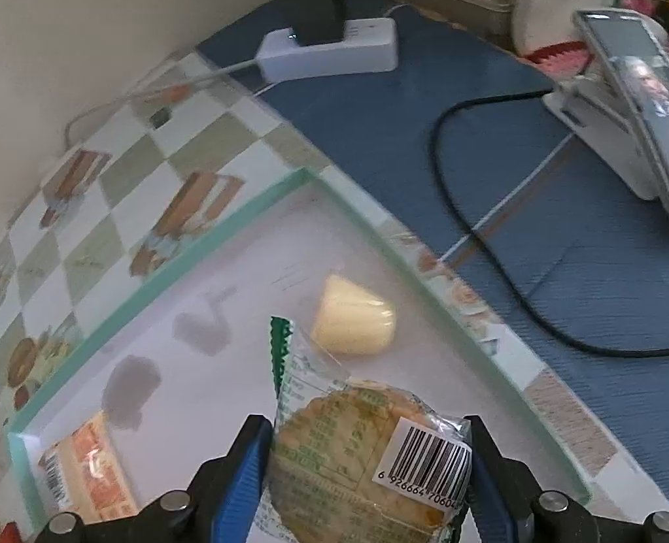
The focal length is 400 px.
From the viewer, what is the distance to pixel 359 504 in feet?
0.292

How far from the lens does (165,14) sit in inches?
14.23

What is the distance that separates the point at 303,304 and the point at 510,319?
0.114m

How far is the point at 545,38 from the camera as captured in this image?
27.9 centimetres

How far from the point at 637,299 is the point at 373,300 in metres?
0.155

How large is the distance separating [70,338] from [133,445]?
4.39 inches

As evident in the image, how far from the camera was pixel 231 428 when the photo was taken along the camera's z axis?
204 mm

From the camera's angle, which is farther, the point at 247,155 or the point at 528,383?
the point at 247,155

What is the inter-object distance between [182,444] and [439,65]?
33.5cm

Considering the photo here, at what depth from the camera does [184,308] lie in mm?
245

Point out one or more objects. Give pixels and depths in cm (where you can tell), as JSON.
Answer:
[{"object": "small jelly cup", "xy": [352, 317], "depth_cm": 18.3}, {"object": "clear green-edged wrapper", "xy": [365, 477]}, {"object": "tray", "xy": [169, 274], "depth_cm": 23.2}, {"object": "power strip", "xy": [331, 46], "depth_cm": 29.4}, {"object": "orange biscuit pack", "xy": [89, 468], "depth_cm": 18.2}]

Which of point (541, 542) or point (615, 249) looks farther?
point (615, 249)

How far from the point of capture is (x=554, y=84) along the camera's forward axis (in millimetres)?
265

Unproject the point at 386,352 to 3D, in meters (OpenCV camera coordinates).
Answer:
(0.027, 0.041, 0.202)

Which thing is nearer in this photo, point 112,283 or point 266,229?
point 266,229

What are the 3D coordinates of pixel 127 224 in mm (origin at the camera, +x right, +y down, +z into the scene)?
(-169, -42, 297)

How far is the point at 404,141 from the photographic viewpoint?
0.869 ft

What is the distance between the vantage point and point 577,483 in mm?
134
